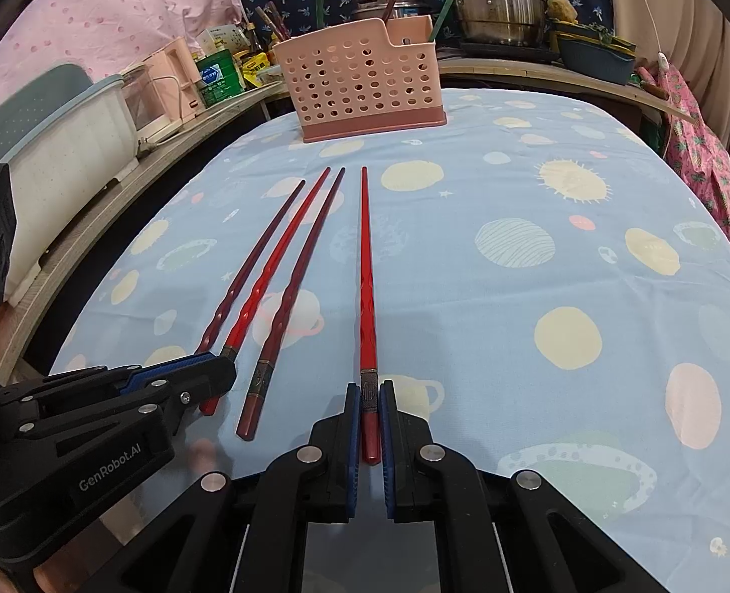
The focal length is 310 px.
Which one is more in the foreground, the surface at (300, 216) or the surface at (215, 430)?
Looking at the surface at (300, 216) and the surface at (215, 430), what sits nearer the lens is the surface at (215, 430).
Estimate, in the real 3D scene, the distance from the surface at (532, 200) to the surface at (300, 216).
From the surface at (532, 200) to the surface at (300, 216) it is 175 mm.
Is the separation between the surface at (619, 241) and the camera under 80 mm?
No.
What's the z-distance of the surface at (243, 201) from the camera?
The depth of the surface at (243, 201) is 290 mm.
Roughly how much farther back than the surface at (192, 426) is the surface at (150, 225)?
The additional distance from the camera to the surface at (150, 225), beyond the surface at (192, 426), is 210 mm.
Is the surface at (532, 200) nearer than 400 mm to the camera or not?
Yes.
Based on this photo, what's the distance between the surface at (619, 241) and the surface at (192, 426)?
The surface at (192, 426) lies at a distance from the surface at (619, 241) of about 279 mm.
